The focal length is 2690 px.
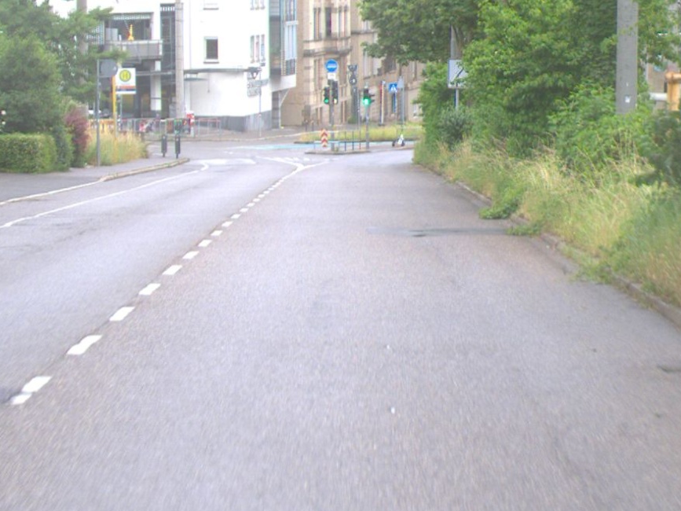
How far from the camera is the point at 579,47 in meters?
44.6

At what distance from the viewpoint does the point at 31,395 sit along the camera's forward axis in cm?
1427

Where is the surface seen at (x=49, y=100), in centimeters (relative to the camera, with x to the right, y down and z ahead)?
(-803, -426, 7440)

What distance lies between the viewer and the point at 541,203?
41776 millimetres

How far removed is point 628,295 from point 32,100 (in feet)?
172

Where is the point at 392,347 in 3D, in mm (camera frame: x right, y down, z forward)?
(345, 601, 17806)

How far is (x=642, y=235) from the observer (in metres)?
26.5

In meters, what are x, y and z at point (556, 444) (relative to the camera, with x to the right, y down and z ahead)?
(1.03, 0.90, 12.87)

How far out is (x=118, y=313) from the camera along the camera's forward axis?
66.4 feet

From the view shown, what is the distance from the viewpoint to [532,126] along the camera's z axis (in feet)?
173

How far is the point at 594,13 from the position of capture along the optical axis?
131 feet

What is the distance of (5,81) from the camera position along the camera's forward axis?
7461 cm

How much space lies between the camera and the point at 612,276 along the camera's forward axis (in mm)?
25877
